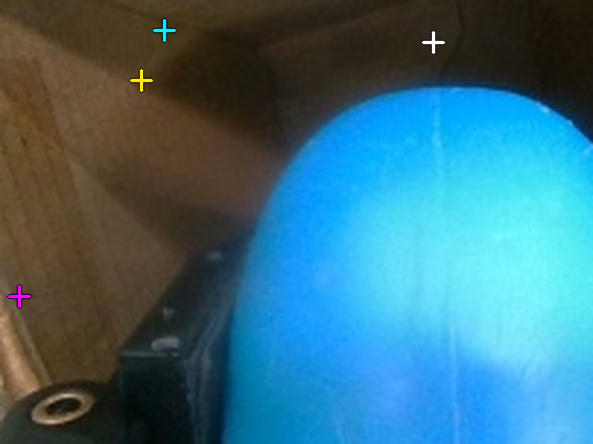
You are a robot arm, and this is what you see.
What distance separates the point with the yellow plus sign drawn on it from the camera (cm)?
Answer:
12.6 centimetres
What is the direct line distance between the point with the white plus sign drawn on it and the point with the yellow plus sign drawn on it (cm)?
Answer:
11.3 centimetres
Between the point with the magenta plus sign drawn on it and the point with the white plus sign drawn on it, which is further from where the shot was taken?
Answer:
the point with the white plus sign drawn on it
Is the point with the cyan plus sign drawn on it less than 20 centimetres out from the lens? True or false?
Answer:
true
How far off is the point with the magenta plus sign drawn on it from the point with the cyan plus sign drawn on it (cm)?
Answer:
7.8 centimetres
